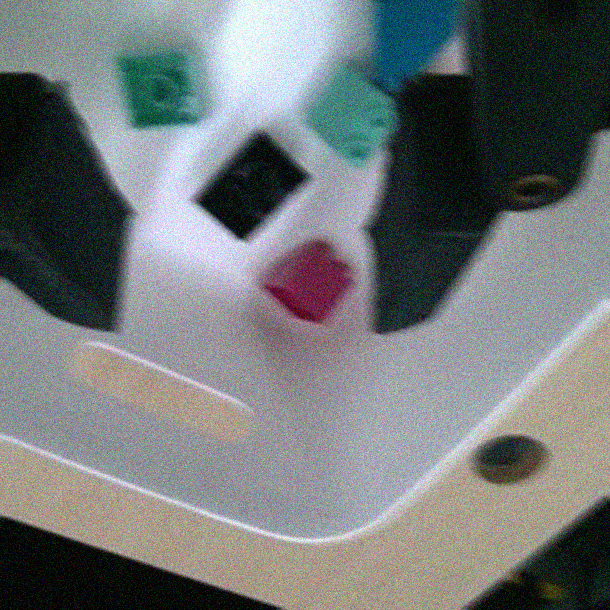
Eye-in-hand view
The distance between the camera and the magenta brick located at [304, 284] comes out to 29.1 cm.
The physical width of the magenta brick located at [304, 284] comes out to 3.7 cm.
